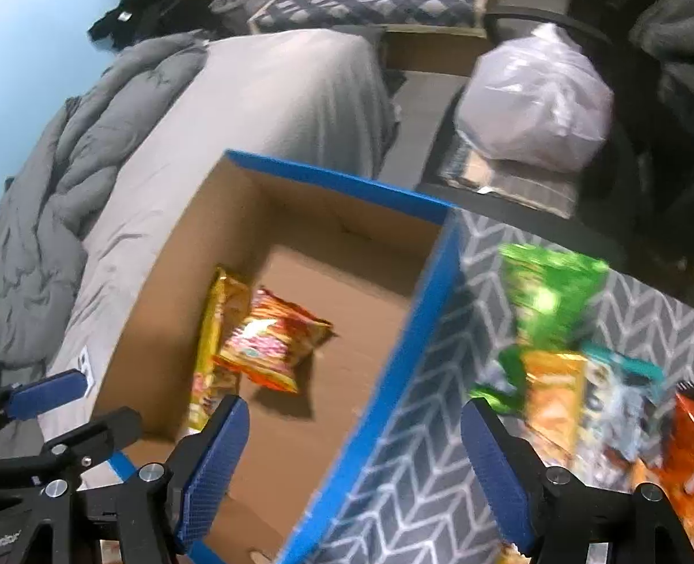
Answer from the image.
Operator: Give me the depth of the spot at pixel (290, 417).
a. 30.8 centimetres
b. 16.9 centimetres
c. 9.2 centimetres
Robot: a
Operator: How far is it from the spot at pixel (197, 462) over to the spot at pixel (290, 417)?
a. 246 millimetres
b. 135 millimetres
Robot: a
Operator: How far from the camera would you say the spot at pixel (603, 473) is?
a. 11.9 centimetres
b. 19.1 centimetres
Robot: b
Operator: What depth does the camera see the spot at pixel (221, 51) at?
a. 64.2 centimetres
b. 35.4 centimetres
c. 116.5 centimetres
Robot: c
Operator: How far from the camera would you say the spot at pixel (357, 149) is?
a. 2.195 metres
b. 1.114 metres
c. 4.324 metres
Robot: b
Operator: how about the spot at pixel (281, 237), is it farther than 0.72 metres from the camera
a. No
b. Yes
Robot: a
